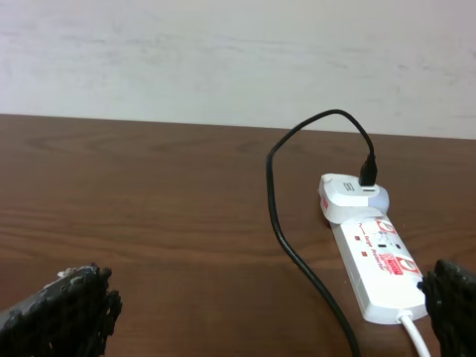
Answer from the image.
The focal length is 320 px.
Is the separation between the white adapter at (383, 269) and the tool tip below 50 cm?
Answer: Yep
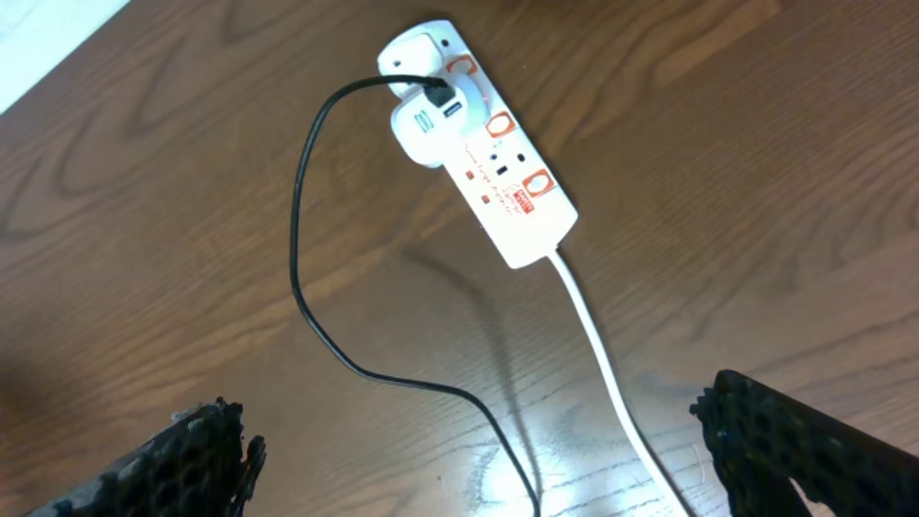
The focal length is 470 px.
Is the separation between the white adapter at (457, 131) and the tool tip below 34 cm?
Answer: Yep
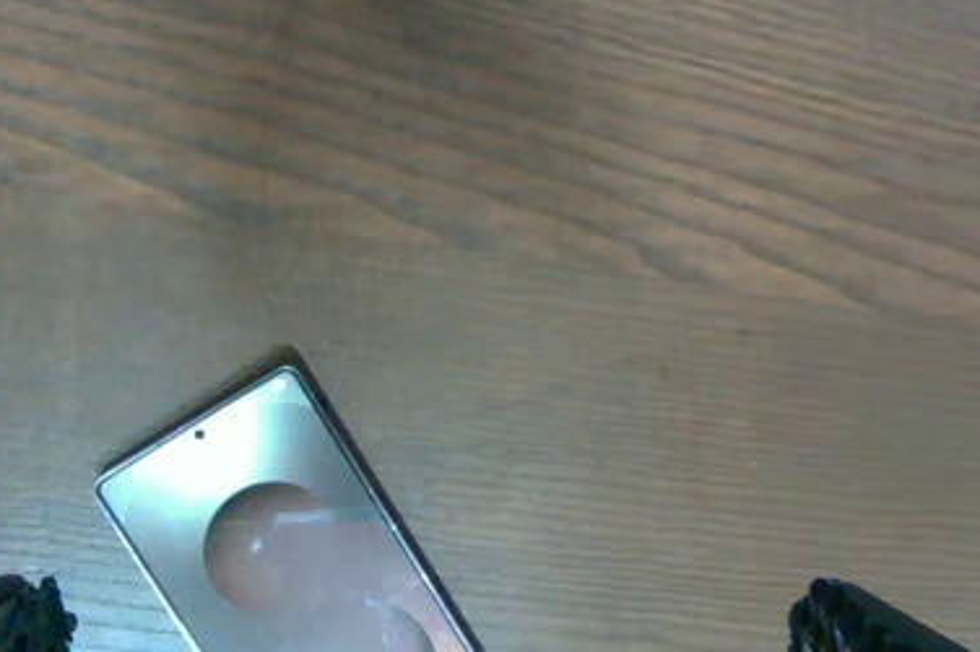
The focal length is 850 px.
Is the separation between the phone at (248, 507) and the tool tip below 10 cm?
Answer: Nope
